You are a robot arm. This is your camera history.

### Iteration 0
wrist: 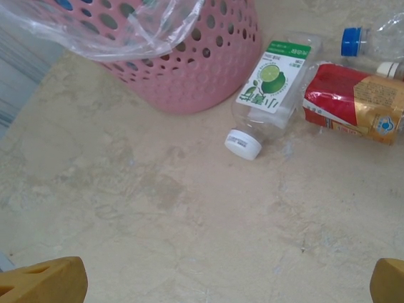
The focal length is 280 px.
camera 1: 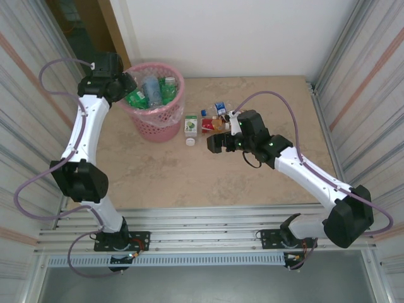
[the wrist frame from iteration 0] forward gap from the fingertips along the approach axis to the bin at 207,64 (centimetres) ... 26.8

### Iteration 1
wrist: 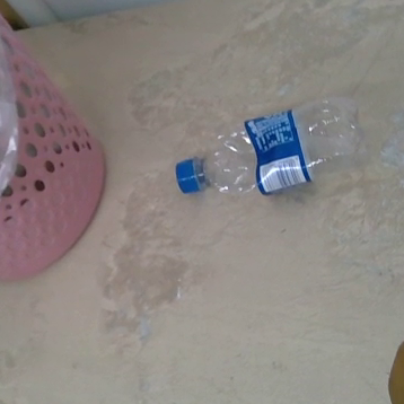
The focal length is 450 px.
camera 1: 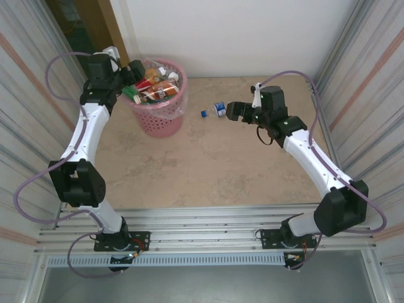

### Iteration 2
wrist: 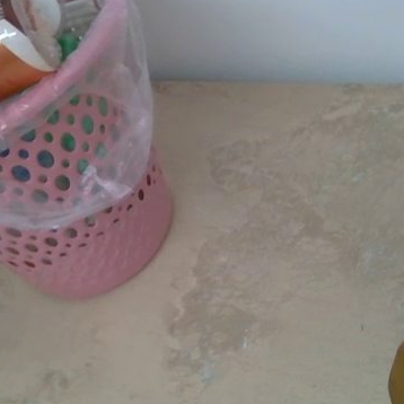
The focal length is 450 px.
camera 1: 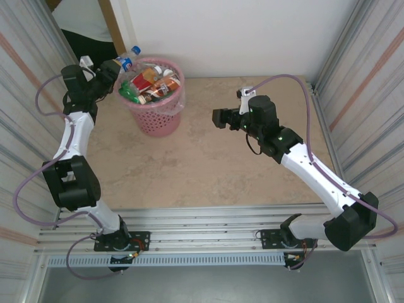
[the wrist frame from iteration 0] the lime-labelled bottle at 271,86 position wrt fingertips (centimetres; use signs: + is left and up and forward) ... -4.7, +1.4, +25.6
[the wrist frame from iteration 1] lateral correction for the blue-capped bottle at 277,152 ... right
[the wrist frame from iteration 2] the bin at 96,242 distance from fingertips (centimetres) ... 30.7
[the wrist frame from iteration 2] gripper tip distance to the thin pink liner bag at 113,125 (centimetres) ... 24.3
